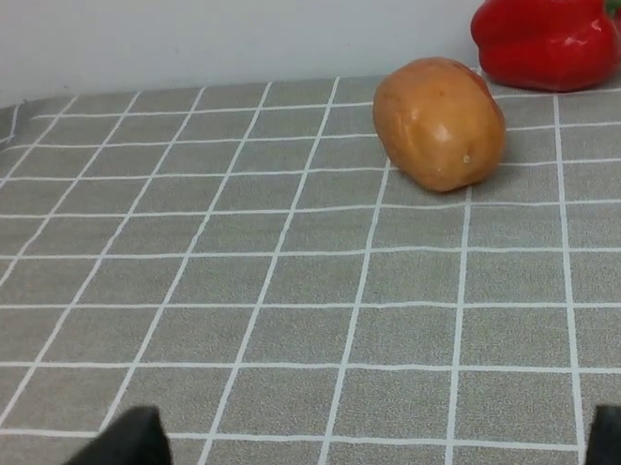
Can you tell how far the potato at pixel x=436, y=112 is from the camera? Somewhere near 390mm.
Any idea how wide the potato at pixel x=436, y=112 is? Something like 55mm.
